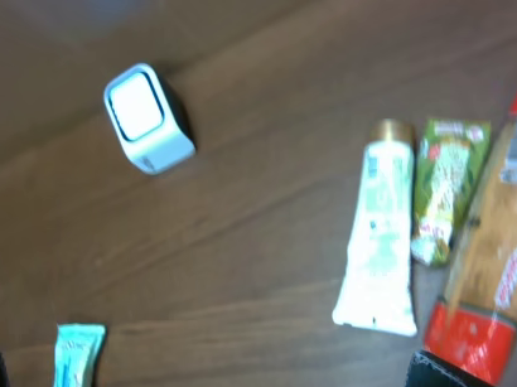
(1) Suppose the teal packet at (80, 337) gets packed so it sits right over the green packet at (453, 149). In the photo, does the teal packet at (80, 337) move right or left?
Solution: Right
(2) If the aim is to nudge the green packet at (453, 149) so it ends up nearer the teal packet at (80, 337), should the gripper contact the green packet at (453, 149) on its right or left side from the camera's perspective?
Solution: Right
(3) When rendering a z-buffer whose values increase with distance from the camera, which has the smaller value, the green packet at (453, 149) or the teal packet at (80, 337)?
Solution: The green packet
